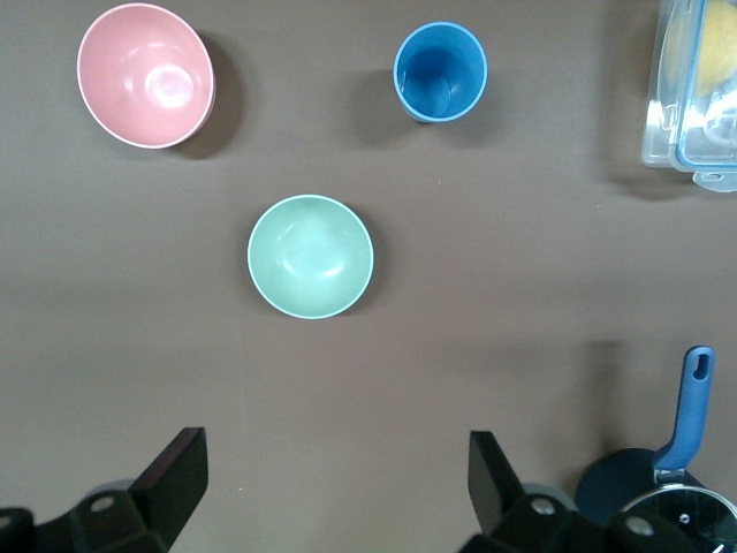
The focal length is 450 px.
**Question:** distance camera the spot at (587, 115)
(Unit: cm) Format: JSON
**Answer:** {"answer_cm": 50.2}

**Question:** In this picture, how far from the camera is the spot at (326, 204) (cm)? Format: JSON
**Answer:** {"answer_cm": 49.6}

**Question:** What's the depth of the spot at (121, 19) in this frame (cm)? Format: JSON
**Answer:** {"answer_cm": 44.2}

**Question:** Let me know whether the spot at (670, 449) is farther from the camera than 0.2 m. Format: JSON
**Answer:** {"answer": true}

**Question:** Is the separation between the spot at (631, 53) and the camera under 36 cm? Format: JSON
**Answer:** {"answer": false}

